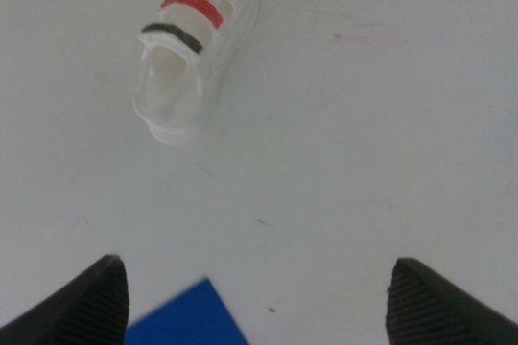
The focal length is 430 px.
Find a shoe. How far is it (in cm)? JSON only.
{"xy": [186, 57], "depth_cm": 26.0}
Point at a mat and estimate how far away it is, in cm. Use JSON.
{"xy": [190, 321], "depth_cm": 30.6}
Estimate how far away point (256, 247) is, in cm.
29.3
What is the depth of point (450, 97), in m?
0.262
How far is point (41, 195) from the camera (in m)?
0.337
